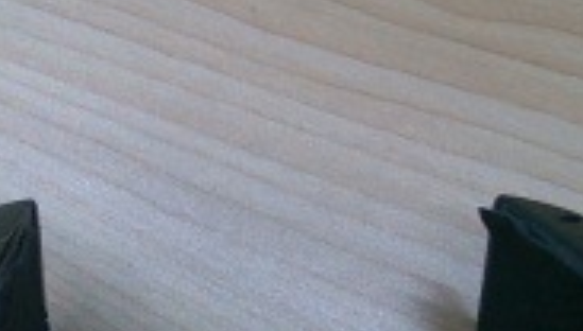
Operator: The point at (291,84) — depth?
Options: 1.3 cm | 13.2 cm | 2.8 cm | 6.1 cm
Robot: 13.2 cm
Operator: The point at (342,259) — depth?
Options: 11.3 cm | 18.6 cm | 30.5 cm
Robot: 11.3 cm
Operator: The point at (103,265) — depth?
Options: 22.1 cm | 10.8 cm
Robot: 10.8 cm
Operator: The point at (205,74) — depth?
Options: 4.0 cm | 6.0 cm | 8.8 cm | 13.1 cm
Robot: 13.1 cm
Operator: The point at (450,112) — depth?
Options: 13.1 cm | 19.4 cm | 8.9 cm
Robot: 13.1 cm
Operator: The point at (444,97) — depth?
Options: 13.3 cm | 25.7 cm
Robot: 13.3 cm
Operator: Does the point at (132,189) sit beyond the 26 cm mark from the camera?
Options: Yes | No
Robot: No
